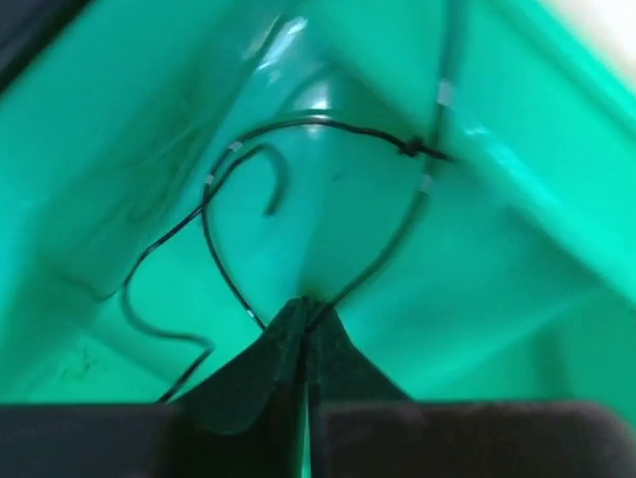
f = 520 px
The estimated depth of the spot at pixel 413,430 from the camera is 1.2 inches.
The spot at pixel 225,404 appears at a camera distance of 3.0 inches.
Comparing the spot at pixel 193,470 with the spot at pixel 347,347, the nearer to the camera is the spot at pixel 193,470.
The distance between the camera and the spot at pixel 364,393 comes out to 3.1 inches.
The real-world distance between the spot at pixel 364,393 and the spot at pixel 225,406 is approximately 0.8 inches.
In this image, the depth of the spot at pixel 225,406 is roughly 2.9 inches.
From the viewpoint of this photo, the spot at pixel 157,442 is 1.3 inches away.
Measured in 3D, the distance from the spot at pixel 347,347 to the spot at pixel 225,404 is 1.3 inches.
